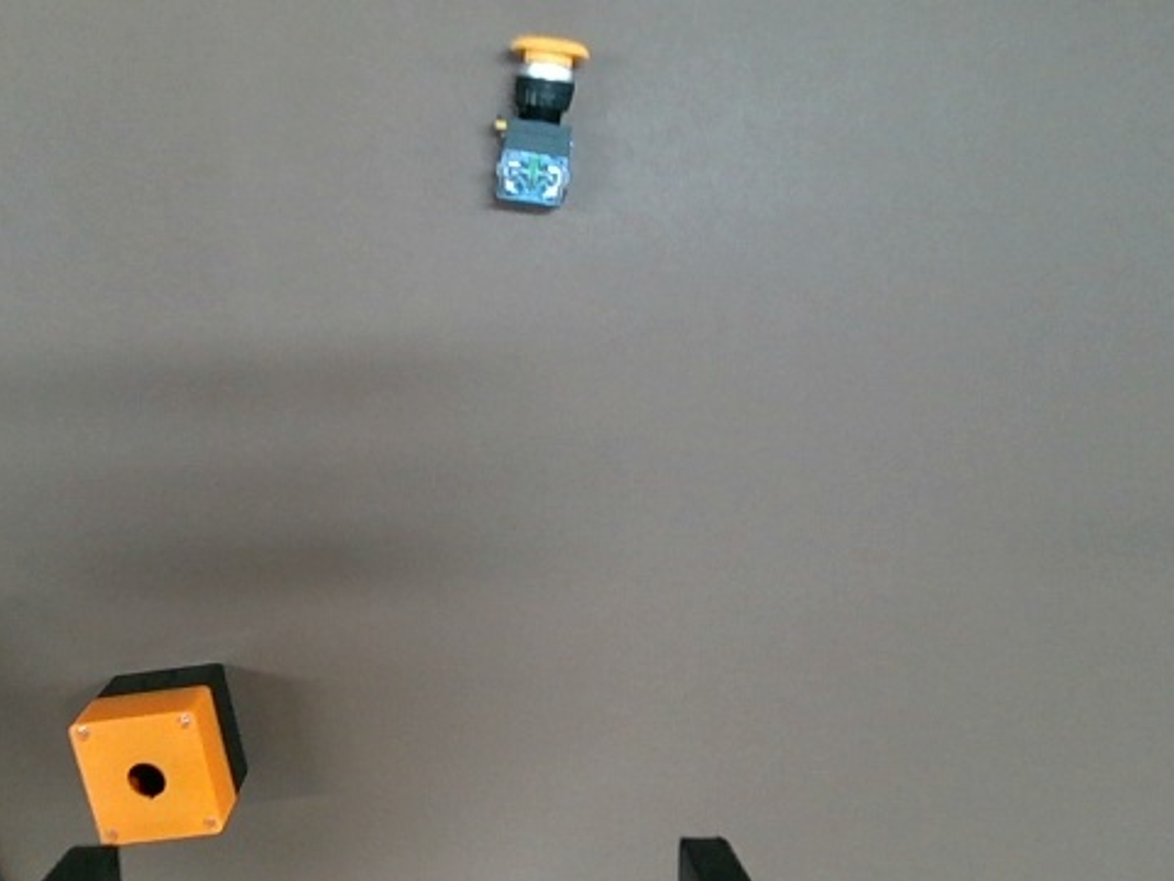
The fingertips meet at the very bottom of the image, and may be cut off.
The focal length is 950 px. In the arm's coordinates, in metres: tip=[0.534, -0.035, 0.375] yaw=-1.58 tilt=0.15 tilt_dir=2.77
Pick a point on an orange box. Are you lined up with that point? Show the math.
Orange box: at (157, 764)
Where the gripper would land: (473, 444)
Gap right in the image ≈ -0.175 m
Gap up in the image ≈ -0.168 m
Image right, in the arm's axes = (cos(yaw), sin(yaw)) = (cos(-1.58), sin(-1.58)) = (-0.009, -1.000)
Image up, in the arm's axes = (-sin(yaw), cos(yaw)) = (1.000, -0.009)
Move = gap right × image right + gap up × image up = -0.175 × (-0.009, -1.000) + (-0.168) × (1.000, -0.009) = (-0.166, 0.177) m
Goal = tip + move = (0.534, -0.035) + (-0.166, 0.177) = (0.368, 0.142) m
Length of the move = √((-0.166)² + 0.177²) = 0.243 m
Lined up (within 0.02 m)? 0.243 ≥ 0.02, so no
